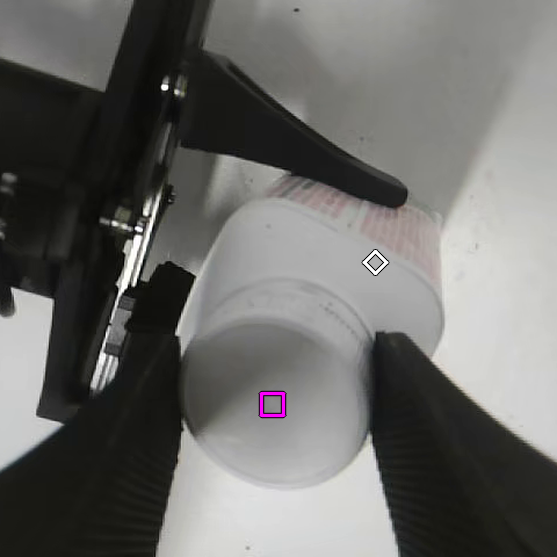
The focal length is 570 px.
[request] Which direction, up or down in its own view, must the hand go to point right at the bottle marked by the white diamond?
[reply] up
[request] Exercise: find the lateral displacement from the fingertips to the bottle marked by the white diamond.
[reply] right: 2.1 centimetres
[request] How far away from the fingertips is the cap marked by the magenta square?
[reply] around 1.9 centimetres
